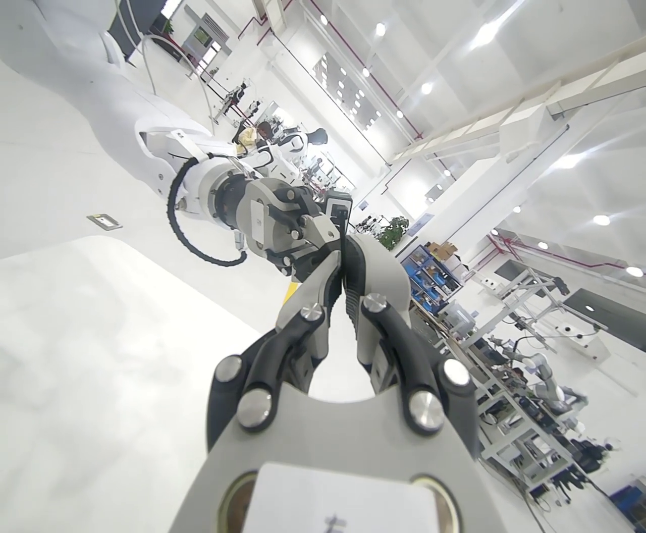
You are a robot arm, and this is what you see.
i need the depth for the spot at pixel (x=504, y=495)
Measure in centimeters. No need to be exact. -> 253 centimetres
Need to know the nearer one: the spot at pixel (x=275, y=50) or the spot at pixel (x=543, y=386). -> the spot at pixel (x=543, y=386)
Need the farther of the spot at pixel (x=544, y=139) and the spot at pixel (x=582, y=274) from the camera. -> the spot at pixel (x=582, y=274)
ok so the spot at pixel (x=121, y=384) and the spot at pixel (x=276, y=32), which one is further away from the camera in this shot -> the spot at pixel (x=276, y=32)
